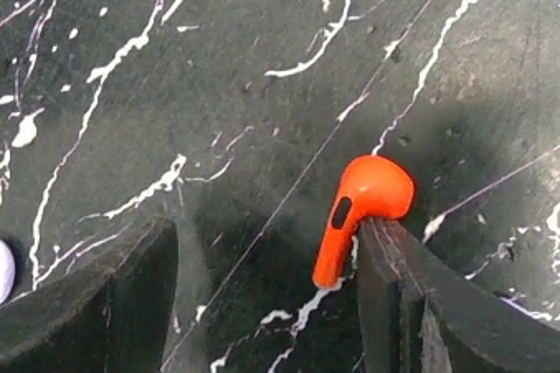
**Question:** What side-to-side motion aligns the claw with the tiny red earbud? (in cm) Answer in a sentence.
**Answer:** Compared with the fingertips, the tiny red earbud sits off to the side by 2.4 centimetres to the right.

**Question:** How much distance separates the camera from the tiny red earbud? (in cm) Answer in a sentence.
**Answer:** In camera coordinates, the tiny red earbud has a depth of 14.3 centimetres.

